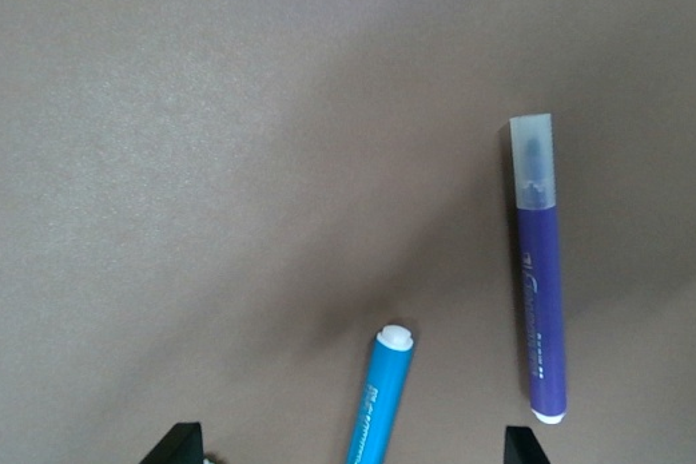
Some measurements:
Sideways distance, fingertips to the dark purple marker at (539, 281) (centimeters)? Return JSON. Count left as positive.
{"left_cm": -7}
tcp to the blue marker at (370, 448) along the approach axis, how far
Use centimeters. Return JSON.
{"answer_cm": 5}
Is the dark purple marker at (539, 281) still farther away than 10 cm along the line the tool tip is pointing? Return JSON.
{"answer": false}
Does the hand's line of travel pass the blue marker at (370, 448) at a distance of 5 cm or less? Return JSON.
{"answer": true}
